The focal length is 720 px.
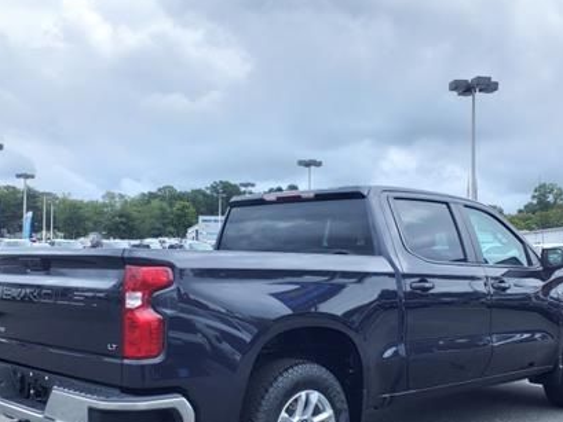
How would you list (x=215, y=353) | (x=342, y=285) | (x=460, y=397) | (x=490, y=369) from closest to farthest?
(x=215, y=353)
(x=342, y=285)
(x=490, y=369)
(x=460, y=397)

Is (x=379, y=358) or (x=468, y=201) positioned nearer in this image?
(x=379, y=358)

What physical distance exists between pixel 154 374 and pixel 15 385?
1.22 m

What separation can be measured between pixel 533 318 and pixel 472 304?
94cm

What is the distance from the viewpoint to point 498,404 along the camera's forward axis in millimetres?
6795

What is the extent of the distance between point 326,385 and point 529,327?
2.44 metres

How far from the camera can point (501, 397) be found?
711 centimetres

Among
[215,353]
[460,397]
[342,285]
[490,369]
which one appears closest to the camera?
[215,353]

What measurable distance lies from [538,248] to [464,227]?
1.54 meters

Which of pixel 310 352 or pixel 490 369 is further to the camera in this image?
pixel 490 369

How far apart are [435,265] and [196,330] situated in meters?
2.12

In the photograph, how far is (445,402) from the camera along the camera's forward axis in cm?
694

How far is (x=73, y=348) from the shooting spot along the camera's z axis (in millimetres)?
3851

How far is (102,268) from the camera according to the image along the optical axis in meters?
3.75

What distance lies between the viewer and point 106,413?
347 cm

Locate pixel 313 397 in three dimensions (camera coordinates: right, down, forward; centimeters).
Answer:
(18, 109, 418)

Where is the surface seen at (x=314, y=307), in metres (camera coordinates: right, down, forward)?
(0.19, 0.56, 4.19)

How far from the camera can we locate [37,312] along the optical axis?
414 centimetres

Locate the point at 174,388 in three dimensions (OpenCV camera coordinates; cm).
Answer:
(-53, 88, 358)

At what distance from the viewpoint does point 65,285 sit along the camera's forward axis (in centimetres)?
392

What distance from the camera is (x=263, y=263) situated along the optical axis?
4056 millimetres

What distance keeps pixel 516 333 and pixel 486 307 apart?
1.70 feet

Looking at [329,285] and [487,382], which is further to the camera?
[487,382]
